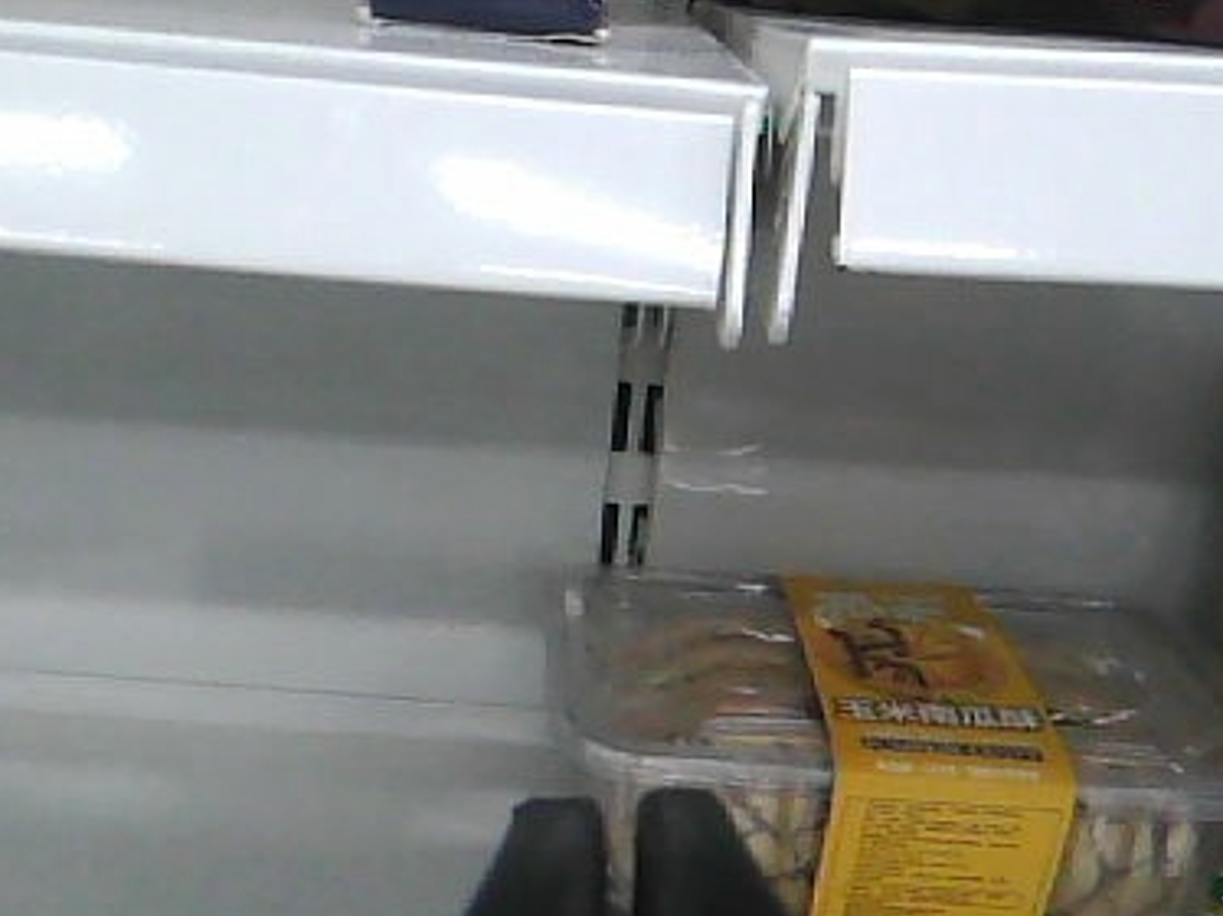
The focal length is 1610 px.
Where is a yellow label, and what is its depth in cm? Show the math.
Location: (956, 776)
Endpoints: (834, 785), (1072, 767)
Span in pixels = sqrt((1072 - 834)^2 + (785 - 767)^2) = 239 px
Actual span ≈ 7.4 cm
Distance from the camera = focal length * actual span / span in pixels = 1610 * 7.4 / 239 = 49.8 cm
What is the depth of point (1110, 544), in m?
0.635
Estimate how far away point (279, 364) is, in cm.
61.2
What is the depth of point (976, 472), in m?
0.626
